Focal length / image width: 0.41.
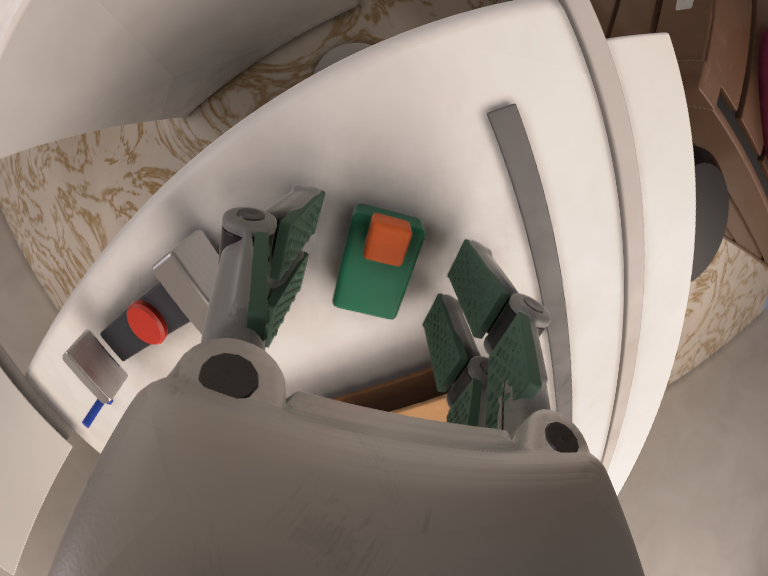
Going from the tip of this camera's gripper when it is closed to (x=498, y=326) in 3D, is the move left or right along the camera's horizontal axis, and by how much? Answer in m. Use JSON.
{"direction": "right", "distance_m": 0.040}

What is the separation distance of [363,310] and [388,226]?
4.7 cm

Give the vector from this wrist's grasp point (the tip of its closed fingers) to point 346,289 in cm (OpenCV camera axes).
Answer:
(-1.5, 0.4, 1.1)

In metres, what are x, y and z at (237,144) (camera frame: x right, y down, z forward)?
(-0.068, -0.067, 0.124)

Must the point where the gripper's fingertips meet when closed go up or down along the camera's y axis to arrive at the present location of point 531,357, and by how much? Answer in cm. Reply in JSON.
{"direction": "down", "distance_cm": 2.0}

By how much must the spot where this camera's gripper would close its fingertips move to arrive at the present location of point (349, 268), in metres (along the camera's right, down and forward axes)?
(-0.013, -0.005, 0.006)

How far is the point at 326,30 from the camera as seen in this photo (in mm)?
719

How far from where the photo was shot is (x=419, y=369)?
0.19 metres

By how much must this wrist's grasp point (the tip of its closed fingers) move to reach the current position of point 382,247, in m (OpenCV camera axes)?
(0.002, -0.012, -0.011)

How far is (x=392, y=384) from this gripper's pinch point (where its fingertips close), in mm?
87

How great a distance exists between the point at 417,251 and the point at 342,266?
3.3 cm

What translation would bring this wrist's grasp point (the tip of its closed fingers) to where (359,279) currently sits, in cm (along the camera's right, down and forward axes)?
(-0.8, 0.0, 0.9)

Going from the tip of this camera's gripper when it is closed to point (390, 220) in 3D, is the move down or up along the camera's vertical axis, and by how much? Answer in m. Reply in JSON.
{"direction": "up", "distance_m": 0.023}

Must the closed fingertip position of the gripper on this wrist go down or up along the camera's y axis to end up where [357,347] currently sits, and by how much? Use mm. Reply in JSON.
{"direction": "down", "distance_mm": 39}

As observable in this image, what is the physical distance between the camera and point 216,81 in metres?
0.72

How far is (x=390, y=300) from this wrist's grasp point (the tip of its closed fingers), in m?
0.02

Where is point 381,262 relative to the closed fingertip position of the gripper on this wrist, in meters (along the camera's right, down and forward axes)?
(0.001, -0.007, 0.004)

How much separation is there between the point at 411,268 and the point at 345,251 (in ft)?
0.10

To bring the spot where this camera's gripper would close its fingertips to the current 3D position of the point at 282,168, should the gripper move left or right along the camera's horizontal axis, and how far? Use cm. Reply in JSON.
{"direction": "left", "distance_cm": 4.4}

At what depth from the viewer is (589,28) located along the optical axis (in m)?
0.09
